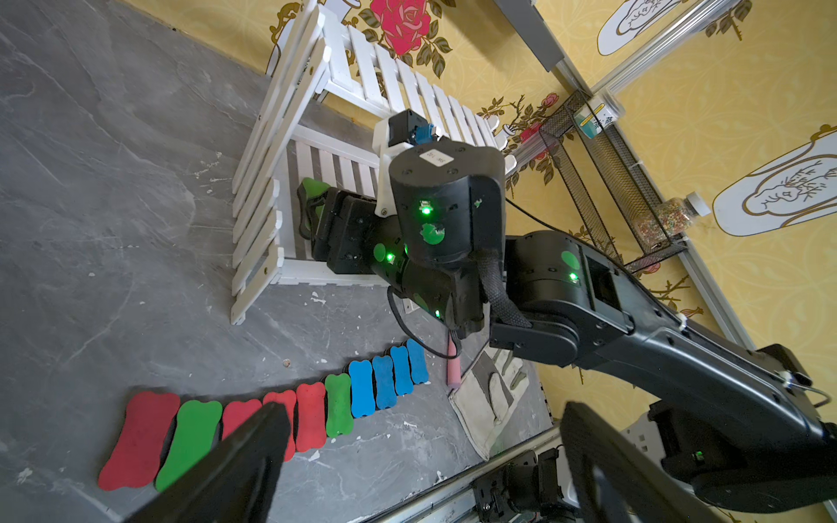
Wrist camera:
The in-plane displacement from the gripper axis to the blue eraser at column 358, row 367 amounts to 9.1 cm to the left and 25.0 cm down.
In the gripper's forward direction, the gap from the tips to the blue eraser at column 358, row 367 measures 25.3 cm.
